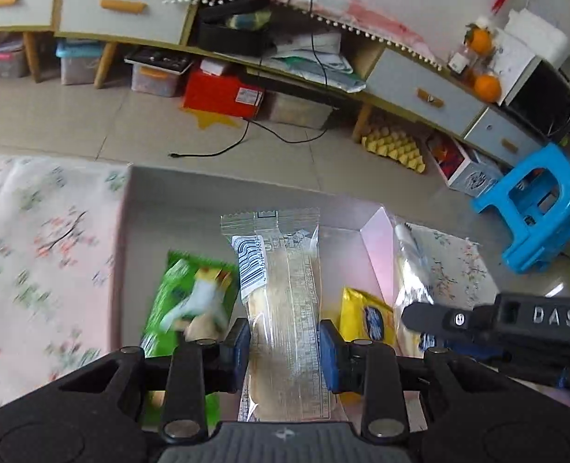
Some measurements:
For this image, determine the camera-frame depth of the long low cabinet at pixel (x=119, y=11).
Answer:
672 millimeters
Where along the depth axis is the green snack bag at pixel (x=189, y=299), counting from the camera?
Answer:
190 millimeters
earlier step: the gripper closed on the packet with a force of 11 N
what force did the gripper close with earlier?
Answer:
it closed with a force of 11 N.
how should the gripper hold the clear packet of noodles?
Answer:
gently, so they don't snap
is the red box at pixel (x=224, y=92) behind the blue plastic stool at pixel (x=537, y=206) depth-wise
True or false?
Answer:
false
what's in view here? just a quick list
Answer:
gripper, snack packets, box, flowery cloth, cabinet, stool, egg tray
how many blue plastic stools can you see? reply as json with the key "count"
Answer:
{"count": 1}
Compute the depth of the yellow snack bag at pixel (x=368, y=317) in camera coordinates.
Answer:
265 millimeters
